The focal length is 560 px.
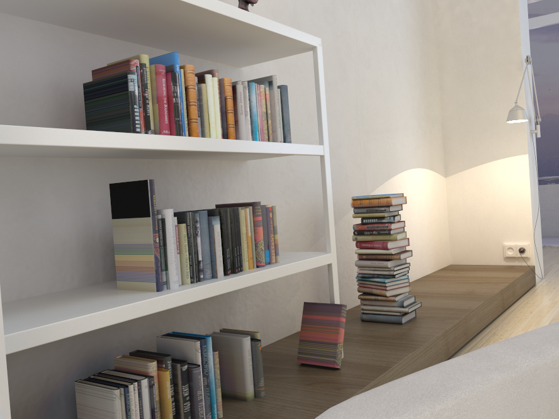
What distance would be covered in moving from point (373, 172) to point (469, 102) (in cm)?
158

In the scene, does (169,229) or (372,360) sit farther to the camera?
(372,360)

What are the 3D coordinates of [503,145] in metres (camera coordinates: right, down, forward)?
(1.90, -0.54, 4.66)

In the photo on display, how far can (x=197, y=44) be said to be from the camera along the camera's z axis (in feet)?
7.32

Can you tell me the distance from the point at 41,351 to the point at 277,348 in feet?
3.82

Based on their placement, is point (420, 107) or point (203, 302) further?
point (420, 107)

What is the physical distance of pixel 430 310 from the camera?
10.6 feet

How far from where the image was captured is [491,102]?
4.69 metres

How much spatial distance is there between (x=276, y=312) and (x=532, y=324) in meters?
1.66

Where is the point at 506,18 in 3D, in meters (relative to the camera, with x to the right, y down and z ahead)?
(1.89, -1.59, 4.58)

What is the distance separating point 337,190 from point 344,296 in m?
0.64

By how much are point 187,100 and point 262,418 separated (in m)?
1.07

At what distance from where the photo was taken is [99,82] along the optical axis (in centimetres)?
168

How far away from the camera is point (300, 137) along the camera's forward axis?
10.1ft

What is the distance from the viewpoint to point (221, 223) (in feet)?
6.32

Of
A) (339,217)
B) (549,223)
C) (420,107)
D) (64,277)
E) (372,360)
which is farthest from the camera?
(549,223)

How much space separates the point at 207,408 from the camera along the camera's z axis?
6.03 ft

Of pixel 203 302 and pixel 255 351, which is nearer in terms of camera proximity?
pixel 255 351

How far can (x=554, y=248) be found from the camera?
682 cm

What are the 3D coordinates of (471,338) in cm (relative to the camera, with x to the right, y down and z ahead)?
(108, 72, 311)

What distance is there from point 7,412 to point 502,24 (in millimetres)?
4696

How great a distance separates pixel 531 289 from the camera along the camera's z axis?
4407mm

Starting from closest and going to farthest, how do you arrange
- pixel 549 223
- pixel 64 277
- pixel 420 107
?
1. pixel 64 277
2. pixel 420 107
3. pixel 549 223
